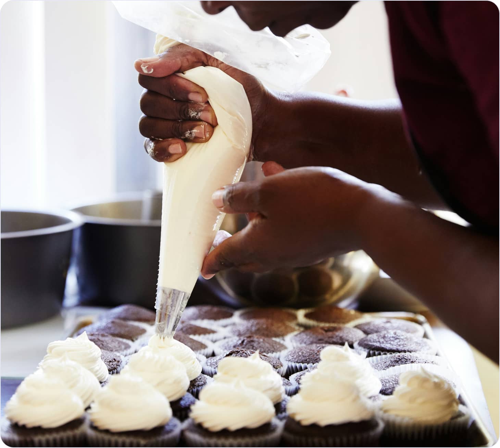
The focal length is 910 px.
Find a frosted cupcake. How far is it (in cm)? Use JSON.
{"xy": [131, 416], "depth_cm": 66.4}
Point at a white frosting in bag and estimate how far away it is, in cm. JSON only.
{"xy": [200, 177], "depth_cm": 71.3}
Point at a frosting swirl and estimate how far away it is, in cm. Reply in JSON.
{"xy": [328, 401], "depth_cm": 68.5}
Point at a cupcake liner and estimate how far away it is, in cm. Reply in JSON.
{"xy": [423, 428], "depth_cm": 68.1}
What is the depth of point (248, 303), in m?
1.02
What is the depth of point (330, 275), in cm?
98.0
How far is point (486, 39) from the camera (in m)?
0.57
